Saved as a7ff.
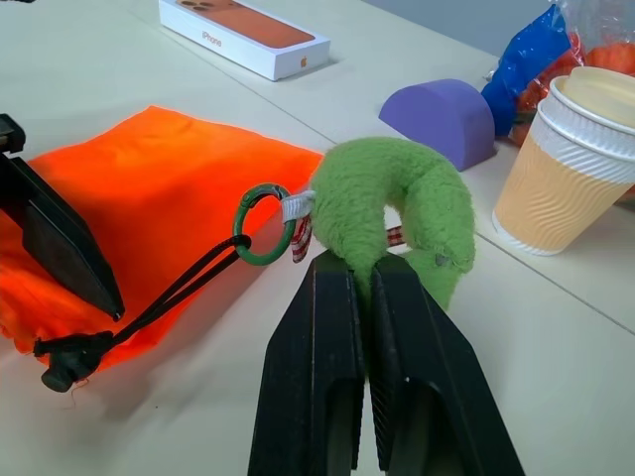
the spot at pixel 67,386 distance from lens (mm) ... 142
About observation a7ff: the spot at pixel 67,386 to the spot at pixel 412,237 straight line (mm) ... 133
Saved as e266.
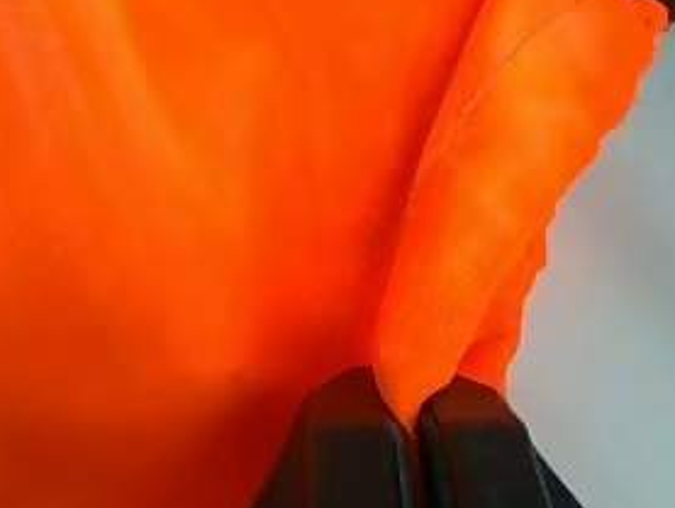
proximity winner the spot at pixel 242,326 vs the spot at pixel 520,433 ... spot at pixel 520,433
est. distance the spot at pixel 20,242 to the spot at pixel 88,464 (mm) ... 26
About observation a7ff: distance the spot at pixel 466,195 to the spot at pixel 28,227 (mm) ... 155
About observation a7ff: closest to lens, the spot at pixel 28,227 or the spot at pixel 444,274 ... spot at pixel 444,274
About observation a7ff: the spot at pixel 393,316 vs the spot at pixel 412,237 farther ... spot at pixel 412,237
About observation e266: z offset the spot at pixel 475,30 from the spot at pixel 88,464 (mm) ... 24
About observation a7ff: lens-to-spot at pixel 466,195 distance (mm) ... 114
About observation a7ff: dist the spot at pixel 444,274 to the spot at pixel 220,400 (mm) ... 116
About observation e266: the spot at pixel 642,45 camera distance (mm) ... 125
